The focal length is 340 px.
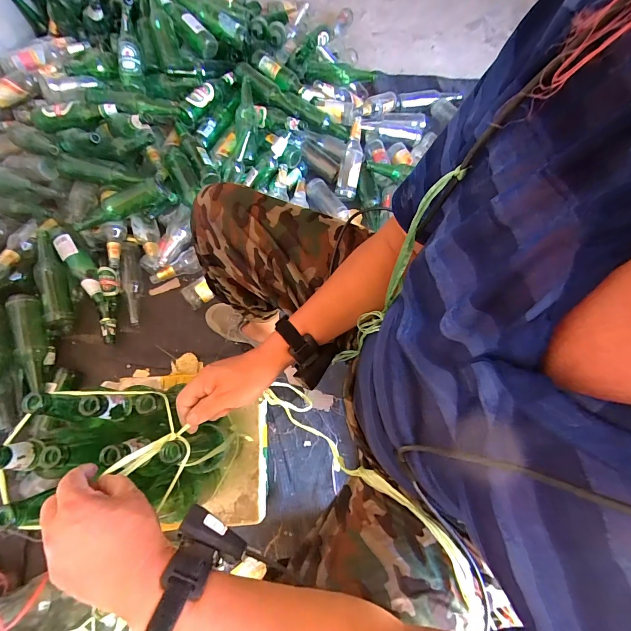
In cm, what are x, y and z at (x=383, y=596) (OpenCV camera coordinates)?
(6.9, 28.6, 35.6)

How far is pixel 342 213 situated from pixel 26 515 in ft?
3.274

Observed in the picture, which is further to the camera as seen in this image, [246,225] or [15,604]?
[15,604]

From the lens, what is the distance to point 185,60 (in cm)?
108.5

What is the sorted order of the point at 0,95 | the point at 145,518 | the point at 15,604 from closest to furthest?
the point at 145,518
the point at 15,604
the point at 0,95

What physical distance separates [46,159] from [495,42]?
2044mm

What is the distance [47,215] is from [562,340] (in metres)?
1.211

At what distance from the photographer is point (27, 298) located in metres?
0.868

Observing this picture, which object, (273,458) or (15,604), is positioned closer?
(15,604)

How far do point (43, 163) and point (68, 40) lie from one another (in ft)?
1.458

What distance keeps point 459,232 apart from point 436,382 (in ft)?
0.443

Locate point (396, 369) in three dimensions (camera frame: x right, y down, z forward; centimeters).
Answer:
(8.1, 5.3, 34.0)

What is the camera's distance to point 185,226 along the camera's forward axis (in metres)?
1.067

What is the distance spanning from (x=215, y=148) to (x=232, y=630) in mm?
1166

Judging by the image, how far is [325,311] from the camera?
44.9 centimetres

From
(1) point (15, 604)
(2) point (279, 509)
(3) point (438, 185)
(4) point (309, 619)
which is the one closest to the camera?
(3) point (438, 185)

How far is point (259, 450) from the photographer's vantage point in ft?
2.132

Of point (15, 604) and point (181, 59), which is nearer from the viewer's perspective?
point (15, 604)

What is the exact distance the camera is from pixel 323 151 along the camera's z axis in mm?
1239

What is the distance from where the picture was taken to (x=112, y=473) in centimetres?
38.4

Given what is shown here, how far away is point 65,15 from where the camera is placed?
999 millimetres

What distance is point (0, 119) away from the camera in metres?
1.070

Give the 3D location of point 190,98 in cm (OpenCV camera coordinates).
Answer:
(-39.0, -67.8, 104.5)
